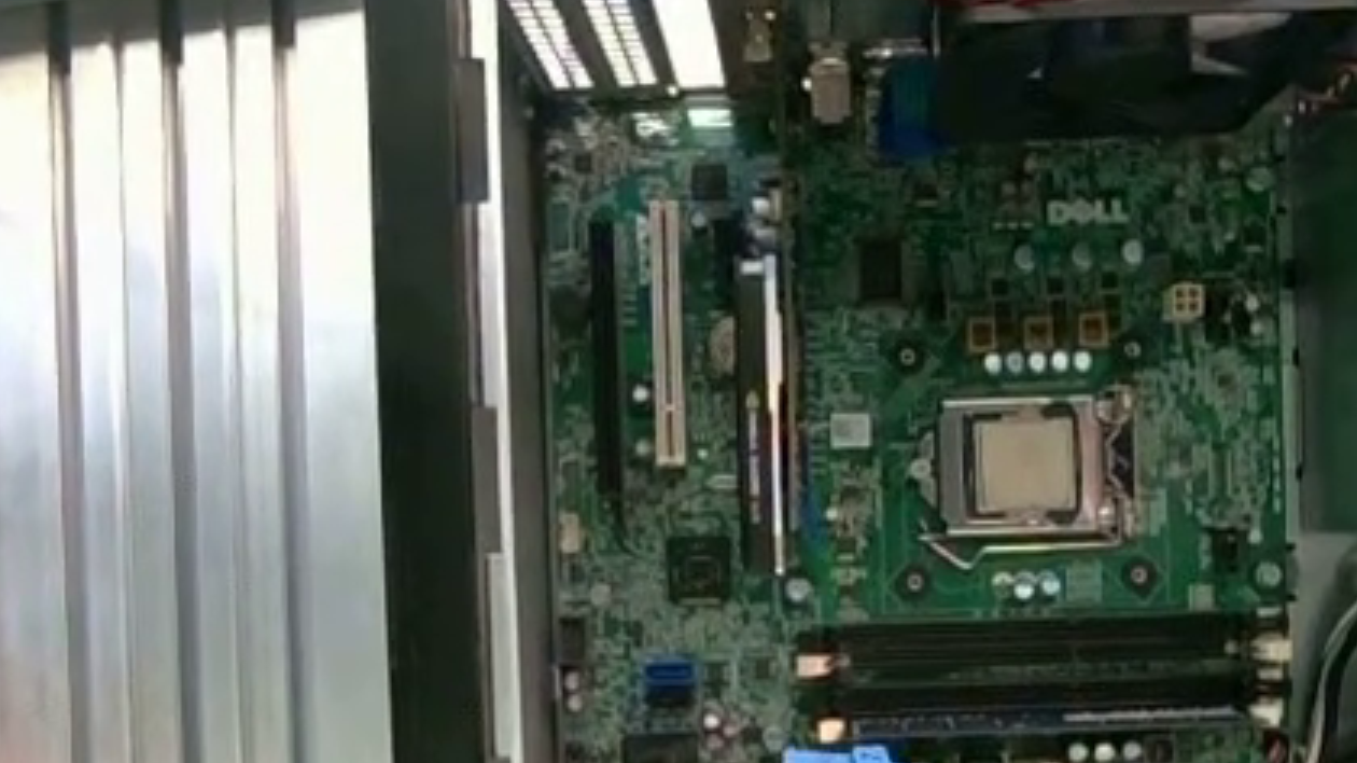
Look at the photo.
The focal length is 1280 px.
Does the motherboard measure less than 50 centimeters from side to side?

Yes

